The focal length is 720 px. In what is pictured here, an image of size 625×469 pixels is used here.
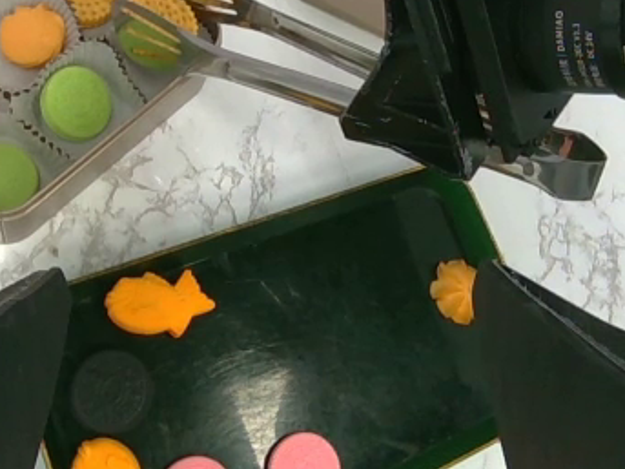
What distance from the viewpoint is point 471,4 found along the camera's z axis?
9.46 inches

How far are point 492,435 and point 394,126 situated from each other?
24.1 centimetres

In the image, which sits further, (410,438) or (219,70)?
(410,438)

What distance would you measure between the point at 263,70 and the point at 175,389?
0.190 metres

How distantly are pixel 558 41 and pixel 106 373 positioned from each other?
28.8 cm

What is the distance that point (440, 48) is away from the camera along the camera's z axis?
10.11 inches

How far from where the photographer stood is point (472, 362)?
0.493m

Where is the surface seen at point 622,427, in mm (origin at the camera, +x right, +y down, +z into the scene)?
(37, 23, 88)

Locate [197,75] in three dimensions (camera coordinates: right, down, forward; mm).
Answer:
(-72, -99, 439)

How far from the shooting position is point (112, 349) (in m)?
0.409

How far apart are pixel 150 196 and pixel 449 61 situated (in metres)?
0.243

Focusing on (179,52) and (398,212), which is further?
(398,212)

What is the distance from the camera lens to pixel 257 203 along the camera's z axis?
0.471m

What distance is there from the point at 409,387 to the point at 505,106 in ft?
0.829

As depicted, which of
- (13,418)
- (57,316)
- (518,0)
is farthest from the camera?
(518,0)

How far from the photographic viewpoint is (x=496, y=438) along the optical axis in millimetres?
464

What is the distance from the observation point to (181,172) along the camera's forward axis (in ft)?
1.499

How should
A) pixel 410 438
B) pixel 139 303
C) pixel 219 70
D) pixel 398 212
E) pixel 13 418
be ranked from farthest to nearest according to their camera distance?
pixel 398 212 → pixel 410 438 → pixel 139 303 → pixel 219 70 → pixel 13 418

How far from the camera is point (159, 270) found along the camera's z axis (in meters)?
0.428

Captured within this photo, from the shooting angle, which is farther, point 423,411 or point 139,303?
point 423,411

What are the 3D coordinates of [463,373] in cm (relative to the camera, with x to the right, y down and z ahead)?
(10.0, 9.2, 48.8)

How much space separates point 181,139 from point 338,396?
0.192 meters

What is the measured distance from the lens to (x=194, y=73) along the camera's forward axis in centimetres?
40.8
